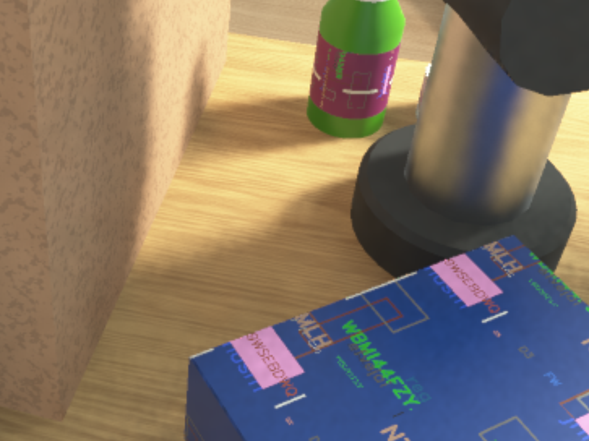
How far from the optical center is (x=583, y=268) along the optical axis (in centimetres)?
53.6

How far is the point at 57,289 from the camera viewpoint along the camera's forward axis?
1.226 feet

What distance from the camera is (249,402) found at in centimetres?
37.3

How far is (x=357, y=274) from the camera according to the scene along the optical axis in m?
0.513

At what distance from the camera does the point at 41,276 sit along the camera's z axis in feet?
1.186

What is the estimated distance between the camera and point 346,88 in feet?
1.877

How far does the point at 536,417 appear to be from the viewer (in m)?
0.385

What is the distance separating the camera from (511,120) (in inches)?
17.91

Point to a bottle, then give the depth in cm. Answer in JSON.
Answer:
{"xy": [357, 51], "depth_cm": 55.5}
